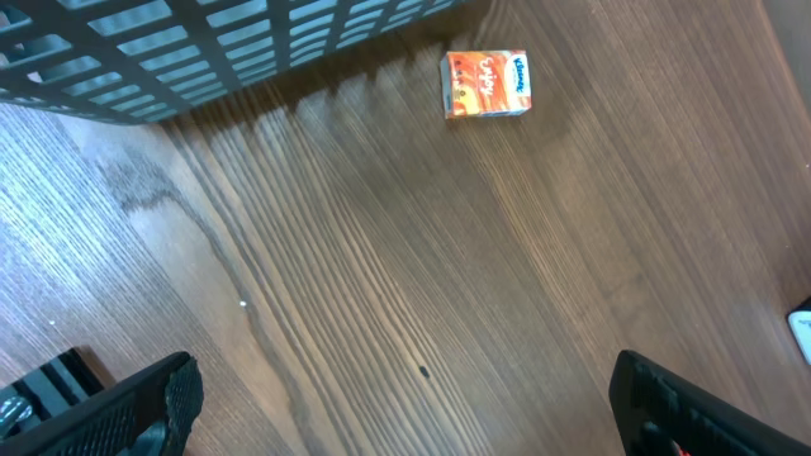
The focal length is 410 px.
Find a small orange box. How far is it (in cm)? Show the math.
Position in the image: (485, 76)
Opposite edges: (443, 85), (529, 81)
Size in the image = √((529 - 443)² + (85 - 81)²) = 86 px
Actual size ≈ 7.5 cm
Distance from the camera = focal length × actual size / size in the image = 410 × 7.5 / 86 = 35.8 cm
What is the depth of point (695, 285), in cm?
43.1
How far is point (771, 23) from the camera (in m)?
0.447
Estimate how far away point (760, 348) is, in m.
0.451
